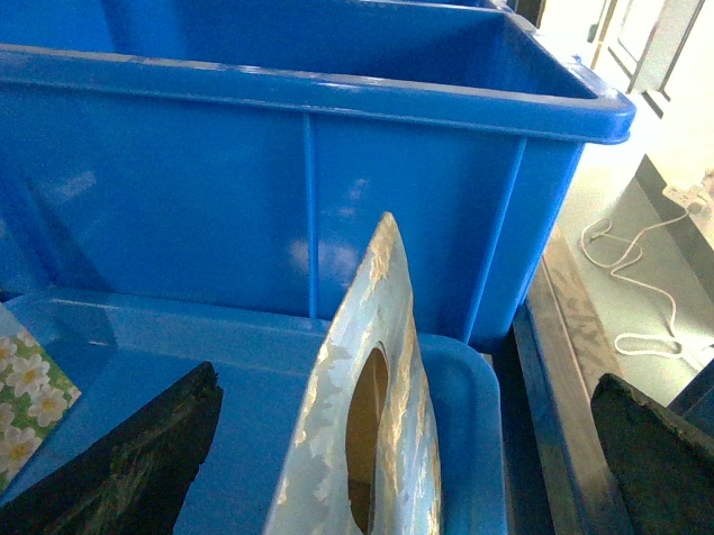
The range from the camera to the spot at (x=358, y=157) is 0.216 m.
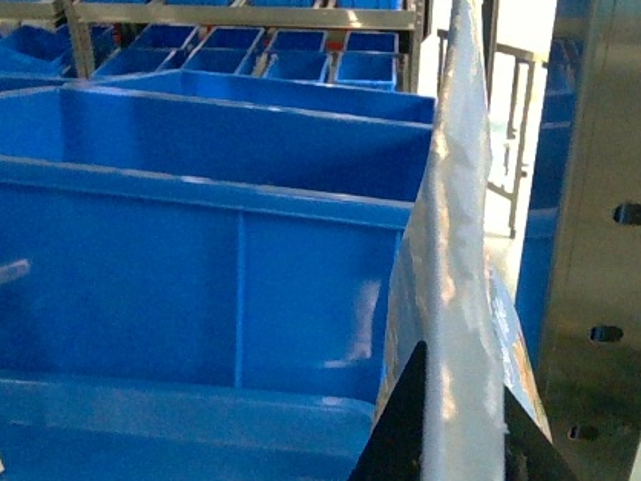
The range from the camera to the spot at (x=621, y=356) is 0.225 m.
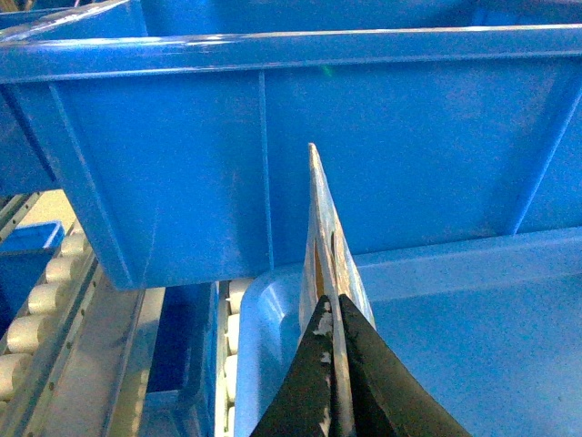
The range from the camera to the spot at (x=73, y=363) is 0.259 m.
